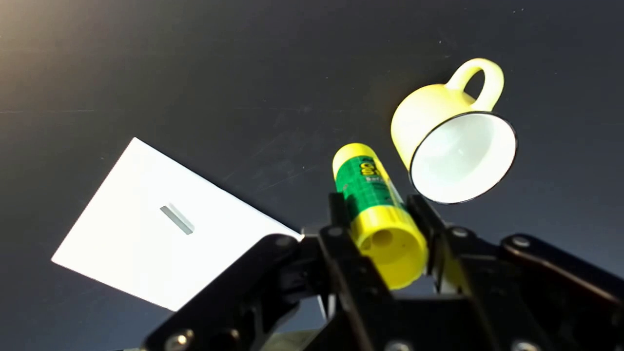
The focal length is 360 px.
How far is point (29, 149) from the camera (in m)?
0.37
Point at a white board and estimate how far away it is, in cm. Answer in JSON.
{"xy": [133, 249], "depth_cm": 44.7}
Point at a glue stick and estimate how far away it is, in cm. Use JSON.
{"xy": [386, 235], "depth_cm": 16.1}
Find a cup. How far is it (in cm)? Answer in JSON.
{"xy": [456, 143], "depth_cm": 38.5}
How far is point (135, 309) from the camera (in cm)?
51.3
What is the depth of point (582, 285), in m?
0.10
